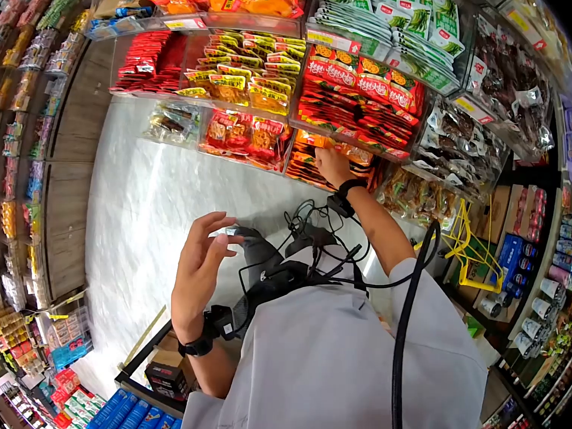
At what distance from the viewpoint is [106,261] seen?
1.555 metres

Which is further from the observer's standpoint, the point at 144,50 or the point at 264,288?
the point at 144,50

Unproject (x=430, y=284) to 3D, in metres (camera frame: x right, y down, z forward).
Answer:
(0.203, 0.094, 0.267)

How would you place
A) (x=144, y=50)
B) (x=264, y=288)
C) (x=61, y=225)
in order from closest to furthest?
(x=264, y=288) < (x=144, y=50) < (x=61, y=225)

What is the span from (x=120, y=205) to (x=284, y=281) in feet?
5.316

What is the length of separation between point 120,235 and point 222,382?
5.660 feet

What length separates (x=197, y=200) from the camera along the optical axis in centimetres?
146.6

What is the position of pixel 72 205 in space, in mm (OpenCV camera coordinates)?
(-1690, -90, 1260)

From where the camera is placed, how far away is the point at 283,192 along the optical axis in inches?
54.35

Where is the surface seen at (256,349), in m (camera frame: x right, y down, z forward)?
(-0.039, 0.193, 0.290)

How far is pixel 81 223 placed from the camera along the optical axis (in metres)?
1.500

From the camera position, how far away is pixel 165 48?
50.4cm

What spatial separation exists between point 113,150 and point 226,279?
1.445m

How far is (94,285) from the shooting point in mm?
1670

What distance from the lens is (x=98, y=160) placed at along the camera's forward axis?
1.448m

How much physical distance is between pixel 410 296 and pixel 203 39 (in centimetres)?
72.3

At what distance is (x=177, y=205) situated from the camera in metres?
1.455

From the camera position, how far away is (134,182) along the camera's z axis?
4.736 feet

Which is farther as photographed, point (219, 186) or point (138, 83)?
point (219, 186)

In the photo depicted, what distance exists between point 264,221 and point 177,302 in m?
1.171

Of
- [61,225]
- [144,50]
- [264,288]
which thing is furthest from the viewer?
[61,225]

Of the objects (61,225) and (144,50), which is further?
(61,225)

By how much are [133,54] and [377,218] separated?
0.858 m
